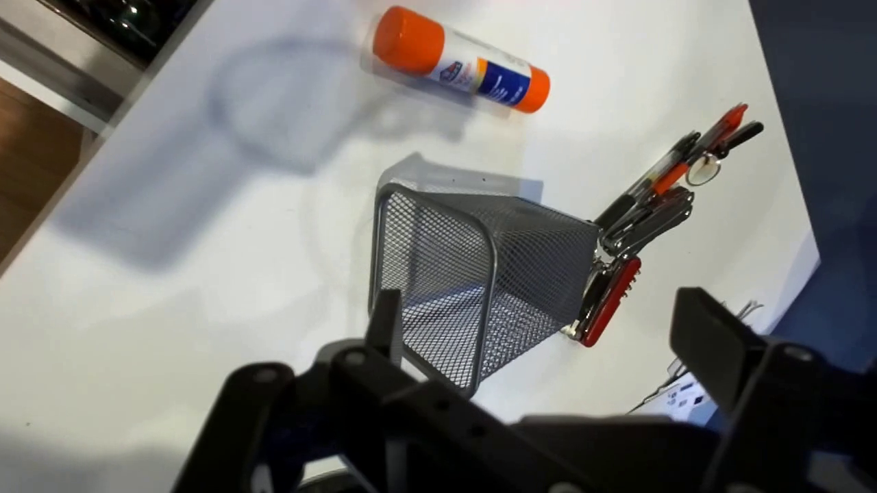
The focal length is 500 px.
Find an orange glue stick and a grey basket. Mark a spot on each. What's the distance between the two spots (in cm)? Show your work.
Orange glue stick: pixel (461, 61), depth ≈ 26.2 cm
Grey basket: pixel (538, 263), depth ≈ 26.7 cm
Difference in the image plane ≈ 11.3 cm
Depth difference = 26.7 − 26.2 = 0.5 cm
Total distance = √(difference in the image plane² + depth difference²) = √(11.3² + 0.5²) = 11.3 cm
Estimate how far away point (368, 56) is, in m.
0.265
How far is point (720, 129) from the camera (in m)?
0.436
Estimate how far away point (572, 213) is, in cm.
38.7
